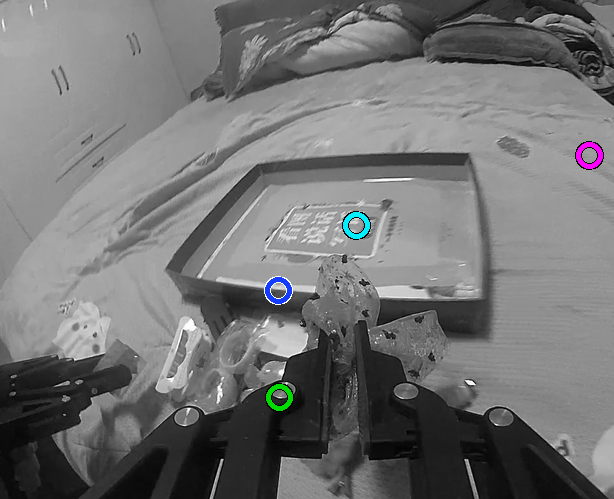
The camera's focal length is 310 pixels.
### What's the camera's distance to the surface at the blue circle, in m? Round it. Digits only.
0.24

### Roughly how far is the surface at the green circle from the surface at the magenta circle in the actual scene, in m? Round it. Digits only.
0.51

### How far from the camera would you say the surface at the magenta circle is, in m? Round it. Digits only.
0.30

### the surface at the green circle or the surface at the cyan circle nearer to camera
surface at the green circle

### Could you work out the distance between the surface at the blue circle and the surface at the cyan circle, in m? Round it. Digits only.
0.13

